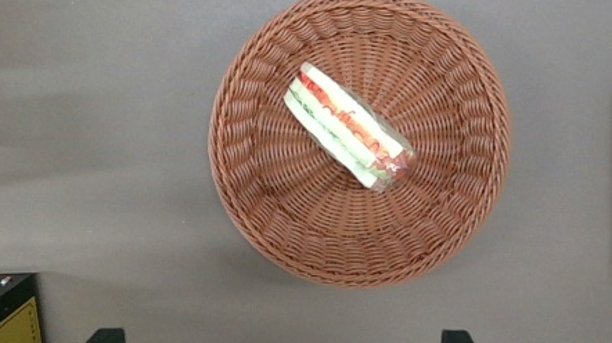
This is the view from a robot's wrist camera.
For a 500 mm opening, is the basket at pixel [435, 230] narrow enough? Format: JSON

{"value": true}

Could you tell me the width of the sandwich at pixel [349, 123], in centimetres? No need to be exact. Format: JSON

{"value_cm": 5}

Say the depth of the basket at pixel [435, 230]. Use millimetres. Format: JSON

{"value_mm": 562}

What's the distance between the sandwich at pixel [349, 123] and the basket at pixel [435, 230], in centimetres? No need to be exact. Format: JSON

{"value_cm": 16}

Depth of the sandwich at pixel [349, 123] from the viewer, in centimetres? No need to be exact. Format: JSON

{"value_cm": 47}

